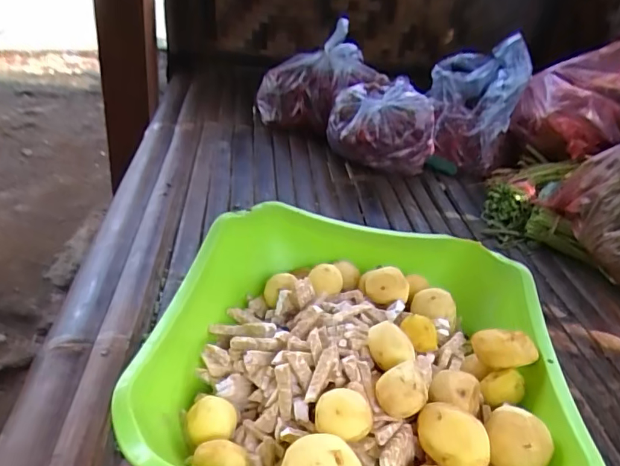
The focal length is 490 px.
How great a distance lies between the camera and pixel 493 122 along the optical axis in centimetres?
77.3

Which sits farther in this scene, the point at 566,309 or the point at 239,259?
the point at 566,309

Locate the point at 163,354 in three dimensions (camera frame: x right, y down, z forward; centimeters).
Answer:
(-11.2, 9.3, 37.0)

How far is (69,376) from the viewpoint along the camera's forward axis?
0.391 m

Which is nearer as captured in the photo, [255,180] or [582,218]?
[582,218]

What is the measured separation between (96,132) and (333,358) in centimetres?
206.2

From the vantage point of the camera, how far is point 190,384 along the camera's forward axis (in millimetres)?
357

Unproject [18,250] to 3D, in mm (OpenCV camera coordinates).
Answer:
(-834, 51, 1390)

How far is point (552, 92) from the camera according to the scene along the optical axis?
0.677 metres

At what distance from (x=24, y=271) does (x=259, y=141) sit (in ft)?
2.888

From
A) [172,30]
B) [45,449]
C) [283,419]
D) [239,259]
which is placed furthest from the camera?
[172,30]

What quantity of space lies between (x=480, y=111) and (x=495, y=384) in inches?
22.18

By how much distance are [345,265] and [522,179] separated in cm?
36.1

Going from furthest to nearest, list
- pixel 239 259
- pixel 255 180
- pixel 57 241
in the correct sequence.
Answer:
1. pixel 57 241
2. pixel 255 180
3. pixel 239 259

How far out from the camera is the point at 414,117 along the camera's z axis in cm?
71.9

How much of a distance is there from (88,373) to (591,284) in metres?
0.536

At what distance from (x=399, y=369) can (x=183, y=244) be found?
1.124ft

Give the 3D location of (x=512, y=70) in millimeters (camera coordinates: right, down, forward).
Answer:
(314, -252, 755)

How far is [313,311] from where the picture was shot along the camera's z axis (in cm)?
37.2

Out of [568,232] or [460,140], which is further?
[460,140]

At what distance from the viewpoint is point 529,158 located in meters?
0.754

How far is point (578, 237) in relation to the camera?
1.887 ft

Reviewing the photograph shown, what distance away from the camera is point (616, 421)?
416mm
